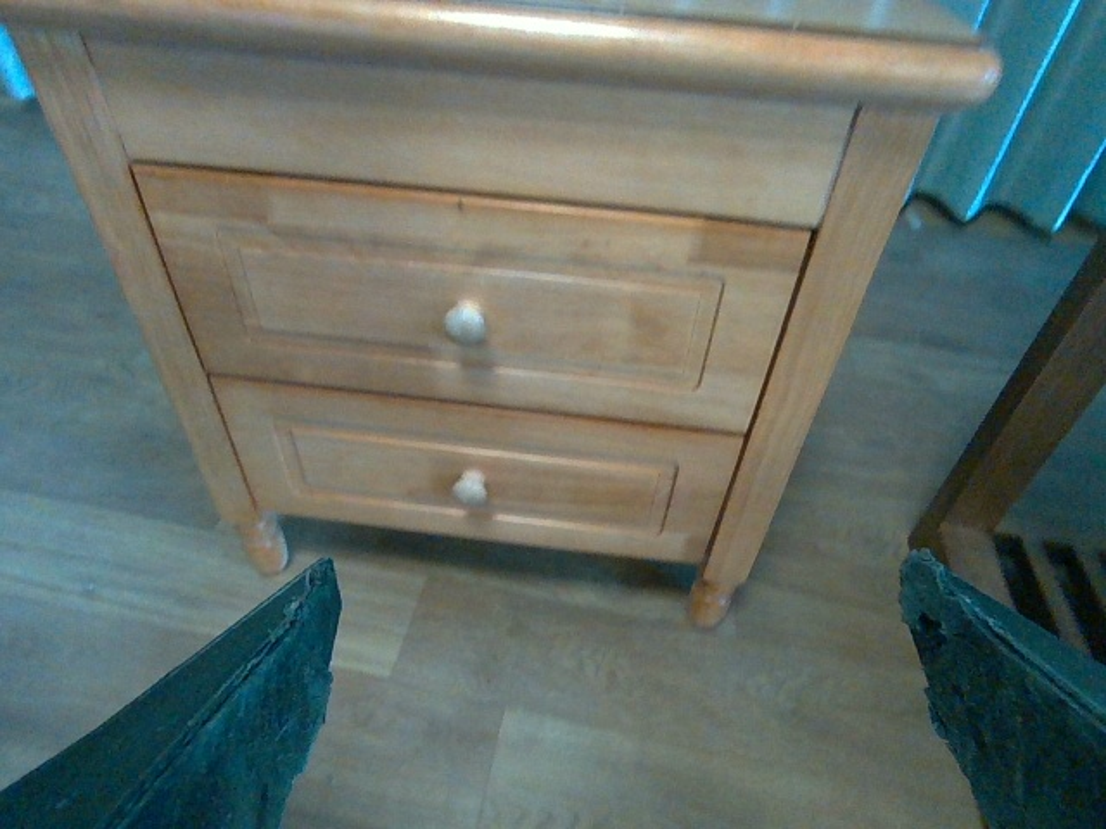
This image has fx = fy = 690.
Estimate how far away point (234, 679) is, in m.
0.07
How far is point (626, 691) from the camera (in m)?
0.57
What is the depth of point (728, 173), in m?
0.34
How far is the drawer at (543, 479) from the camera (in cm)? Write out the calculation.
Physical size ≈ 36.2 cm
Edge pixels: (235, 444), (719, 500)
Apparent size = √((719 − 235)² + (500 − 444)²) = 487 px
Distance = focal length × physical size / apparent size = 690 × 36.2 / 487 = 51.3 cm
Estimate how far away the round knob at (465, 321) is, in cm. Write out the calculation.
Physical size ≈ 2.5 cm
Edge pixels: (465, 301), (465, 344)
Apparent size = 344 − 301 = 43 px
Distance = focal length × physical size / apparent size = 690 × 2.5 / 43 = 40.1 cm
